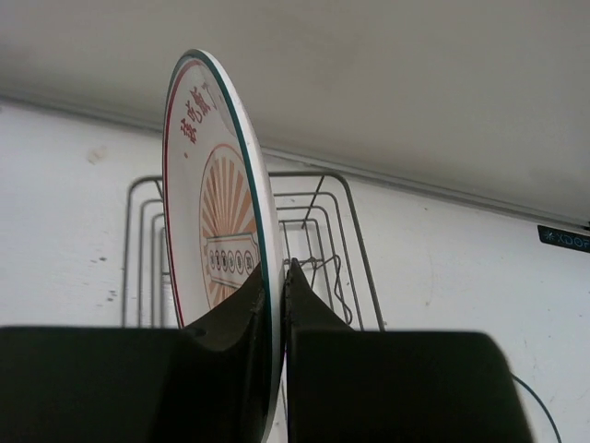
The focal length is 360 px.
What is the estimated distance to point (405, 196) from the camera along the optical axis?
0.589 metres

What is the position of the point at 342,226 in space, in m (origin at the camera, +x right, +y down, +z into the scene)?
(0.071, -0.001, 0.541)

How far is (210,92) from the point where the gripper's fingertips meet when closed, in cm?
8.6

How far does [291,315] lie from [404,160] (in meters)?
0.520

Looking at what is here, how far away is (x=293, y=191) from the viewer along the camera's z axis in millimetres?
551

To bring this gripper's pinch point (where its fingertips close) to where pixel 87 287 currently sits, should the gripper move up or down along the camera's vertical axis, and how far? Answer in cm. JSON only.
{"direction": "down", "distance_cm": 5.7}

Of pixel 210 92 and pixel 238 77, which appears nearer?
pixel 210 92

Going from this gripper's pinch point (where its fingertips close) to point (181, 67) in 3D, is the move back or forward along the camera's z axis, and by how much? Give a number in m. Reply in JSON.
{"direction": "forward", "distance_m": 0.031}

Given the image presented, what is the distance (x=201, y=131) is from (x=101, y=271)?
336 mm

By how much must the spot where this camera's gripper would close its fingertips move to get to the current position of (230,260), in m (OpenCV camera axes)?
(-0.027, 0.001, 0.039)

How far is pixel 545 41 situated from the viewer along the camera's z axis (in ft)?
1.206

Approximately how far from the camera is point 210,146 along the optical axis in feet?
0.614

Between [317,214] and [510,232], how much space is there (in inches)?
13.11

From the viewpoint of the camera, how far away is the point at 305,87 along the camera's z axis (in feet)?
1.511

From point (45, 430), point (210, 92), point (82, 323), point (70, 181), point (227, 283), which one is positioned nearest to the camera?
point (45, 430)

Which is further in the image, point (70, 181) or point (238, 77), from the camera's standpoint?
point (70, 181)

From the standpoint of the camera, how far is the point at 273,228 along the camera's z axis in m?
0.108

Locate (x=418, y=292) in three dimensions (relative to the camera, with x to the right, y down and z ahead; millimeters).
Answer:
(177, 94, 519)

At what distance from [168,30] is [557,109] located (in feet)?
1.565

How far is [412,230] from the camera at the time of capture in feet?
1.846

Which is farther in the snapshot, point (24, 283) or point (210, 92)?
point (24, 283)

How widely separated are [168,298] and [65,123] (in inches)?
12.24

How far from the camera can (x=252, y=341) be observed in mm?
77

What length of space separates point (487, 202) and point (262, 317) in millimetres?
623

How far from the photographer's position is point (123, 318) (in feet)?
1.411

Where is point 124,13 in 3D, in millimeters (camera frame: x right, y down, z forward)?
(-191, -239, 400)

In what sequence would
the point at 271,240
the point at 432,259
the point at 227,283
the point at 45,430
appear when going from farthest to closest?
the point at 432,259, the point at 227,283, the point at 271,240, the point at 45,430
